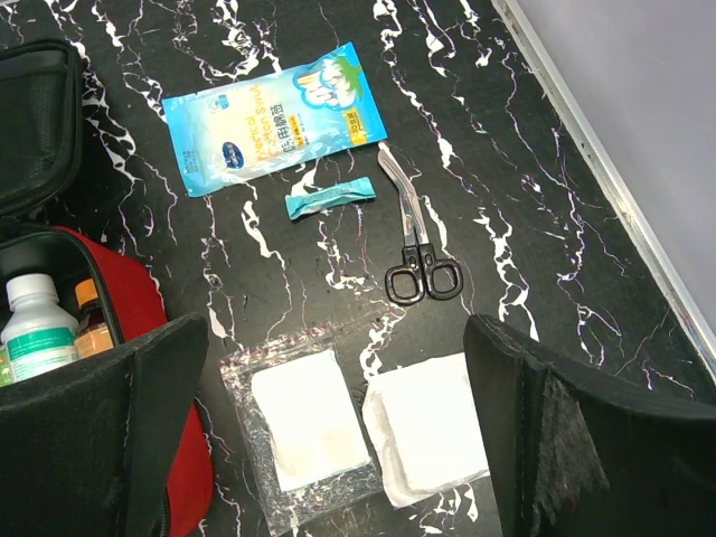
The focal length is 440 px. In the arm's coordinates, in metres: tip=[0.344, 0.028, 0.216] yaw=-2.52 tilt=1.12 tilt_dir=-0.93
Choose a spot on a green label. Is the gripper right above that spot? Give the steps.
Green label: at (50, 338)
Spot straight below the gripper: (351, 354)
Error right in the picture ≈ -0.204 m
Error up in the picture ≈ 0.009 m
Picture right, in the arm's axes = (cos(yaw), sin(yaw)) = (cos(-2.52), sin(-2.52)) = (-0.813, -0.582)
Picture up, in the arm's axes = (-sin(yaw), cos(yaw)) = (0.582, -0.813)
Move = error right × picture right + error up × picture up = -0.204 × (-0.813, -0.582) + 0.009 × (0.582, -0.813) = (0.171, 0.111) m
New position = tip + move = (0.344, 0.028) + (0.171, 0.111) = (0.515, 0.139) m
Length of the move = √(0.171² + 0.111²) = 0.204 m
Lined up (within 0.02 m)? 0.204 ≥ 0.02, so no
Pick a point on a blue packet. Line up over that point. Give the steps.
Blue packet: at (242, 131)
Spot straight below the gripper: (351, 354)
Error right in the picture ≈ -0.091 m
Error up in the picture ≈ 0.185 m
Picture right, in the arm's axes = (cos(yaw), sin(yaw)) = (cos(-2.52), sin(-2.52)) = (-0.813, -0.582)
Picture up, in the arm's axes = (-sin(yaw), cos(yaw)) = (0.582, -0.813)
Move = error right × picture right + error up × picture up = -0.091 × (-0.813, -0.582) + 0.185 × (0.582, -0.813) = (0.182, -0.097) m
New position = tip + move = (0.344, 0.028) + (0.182, -0.097) = (0.526, -0.069) m
Length of the move = √(0.182² + (-0.097)²) = 0.206 m
Lined up already (within 0.02 m)? 0.206 ≥ 0.02, so no
